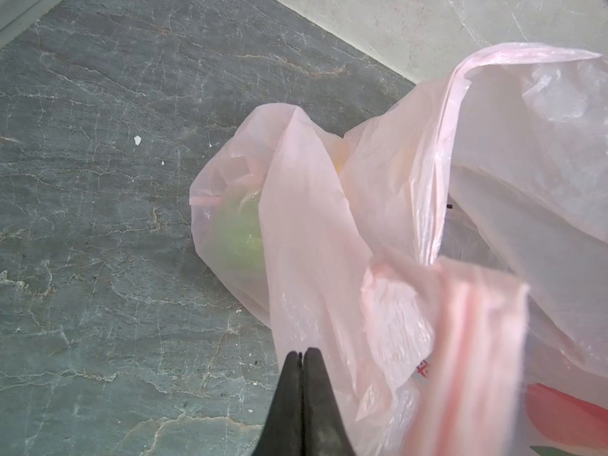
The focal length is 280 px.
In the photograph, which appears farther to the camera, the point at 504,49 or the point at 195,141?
the point at 195,141

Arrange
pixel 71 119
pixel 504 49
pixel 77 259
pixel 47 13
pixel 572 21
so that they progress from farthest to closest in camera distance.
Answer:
1. pixel 572 21
2. pixel 47 13
3. pixel 71 119
4. pixel 77 259
5. pixel 504 49

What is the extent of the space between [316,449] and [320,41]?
0.505 metres

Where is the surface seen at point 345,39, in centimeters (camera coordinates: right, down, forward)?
(7.3, -30.8, 46.8)

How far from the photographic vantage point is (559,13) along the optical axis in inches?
15.48

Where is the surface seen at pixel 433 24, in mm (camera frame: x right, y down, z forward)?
(213, -314, 441)

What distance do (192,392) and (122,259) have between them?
0.121 metres

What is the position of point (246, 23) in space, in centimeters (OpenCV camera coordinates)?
(-8.5, -28.4, 39.7)

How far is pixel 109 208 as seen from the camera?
25.5 cm

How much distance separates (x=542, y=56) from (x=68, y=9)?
451 millimetres

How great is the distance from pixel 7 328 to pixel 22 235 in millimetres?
67

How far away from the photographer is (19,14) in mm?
295

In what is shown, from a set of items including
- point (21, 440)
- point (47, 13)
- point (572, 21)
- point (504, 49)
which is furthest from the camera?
point (572, 21)

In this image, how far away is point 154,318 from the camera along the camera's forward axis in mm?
240

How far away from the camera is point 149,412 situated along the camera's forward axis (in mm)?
220

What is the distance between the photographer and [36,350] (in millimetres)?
208

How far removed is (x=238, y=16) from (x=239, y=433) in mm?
479

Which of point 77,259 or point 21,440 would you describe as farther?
point 77,259

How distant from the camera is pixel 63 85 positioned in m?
0.275

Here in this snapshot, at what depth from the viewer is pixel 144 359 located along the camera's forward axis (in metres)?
0.229

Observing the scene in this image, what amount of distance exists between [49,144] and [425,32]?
0.537 meters

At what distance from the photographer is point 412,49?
1.567 ft

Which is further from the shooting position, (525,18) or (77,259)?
(525,18)
